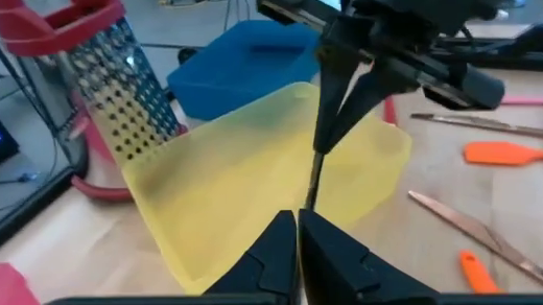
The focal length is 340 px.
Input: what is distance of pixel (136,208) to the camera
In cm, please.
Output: Approximately 40.6 cm.
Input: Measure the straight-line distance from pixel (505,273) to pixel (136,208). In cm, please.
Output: Approximately 38.3 cm.
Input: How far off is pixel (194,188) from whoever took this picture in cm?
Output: Approximately 41.8 cm.
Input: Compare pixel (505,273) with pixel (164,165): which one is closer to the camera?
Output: Pixel (505,273).
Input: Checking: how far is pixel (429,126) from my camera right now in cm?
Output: Approximately 45.1 cm.
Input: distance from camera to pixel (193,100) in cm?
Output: Approximately 52.1 cm.
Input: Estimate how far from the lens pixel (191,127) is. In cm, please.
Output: Approximately 53.1 cm.
